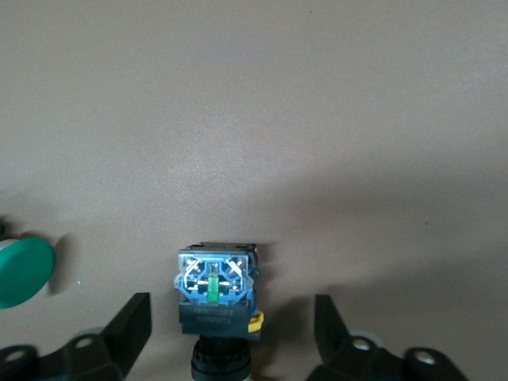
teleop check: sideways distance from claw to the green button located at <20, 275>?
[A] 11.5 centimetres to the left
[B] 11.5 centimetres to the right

[A] 11.5 centimetres to the left

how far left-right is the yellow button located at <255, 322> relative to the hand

1.1 centimetres to the right

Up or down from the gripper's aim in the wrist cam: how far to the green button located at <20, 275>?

1.6 centimetres up

